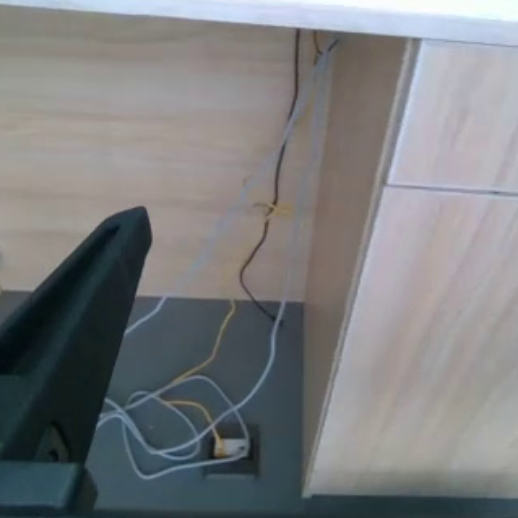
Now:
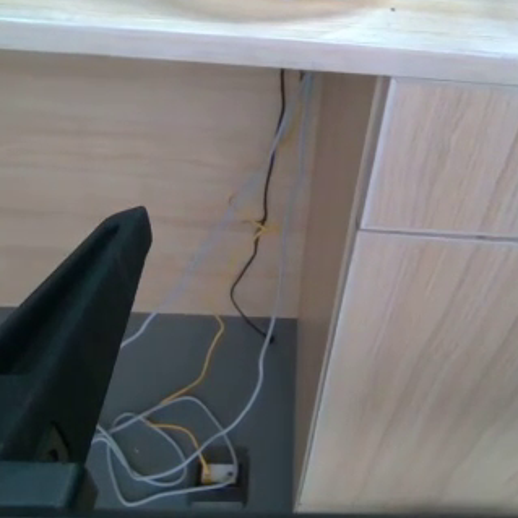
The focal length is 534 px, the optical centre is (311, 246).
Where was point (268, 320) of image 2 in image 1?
[278, 304]
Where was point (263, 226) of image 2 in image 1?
[275, 207]
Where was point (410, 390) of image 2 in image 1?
[424, 348]
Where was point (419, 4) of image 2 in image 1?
out of view
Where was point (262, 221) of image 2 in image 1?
[273, 203]
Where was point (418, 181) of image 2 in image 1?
[441, 139]
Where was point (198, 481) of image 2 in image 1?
[212, 454]
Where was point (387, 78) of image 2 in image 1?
[417, 41]
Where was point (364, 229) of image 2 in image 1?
[390, 185]
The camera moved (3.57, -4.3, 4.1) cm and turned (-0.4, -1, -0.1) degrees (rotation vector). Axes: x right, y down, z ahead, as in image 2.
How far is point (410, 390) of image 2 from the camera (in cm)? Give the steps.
Match in image 1: (424, 348)
Lens distortion: small
With the camera's turn undone = (424, 348) rotated by (0.4, 1, 0.1) degrees = (433, 345)
Shift in y = 345 − 390 = -45 px
Pixels from centre = 345 − 246 = 99 px
Depth = (focal length × move down − pixels from centre × move ahead) / shift = (534 × (-4.3) − 99 × 4.1) / (-45) = (-2296.2 − 405.9) / (-45) = -2702.1 / (-45) = 60.0 cm
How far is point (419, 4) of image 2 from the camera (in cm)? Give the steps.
Match in image 1: out of view, so can't triangulate
Depth by eye ≈ 34.6 cm
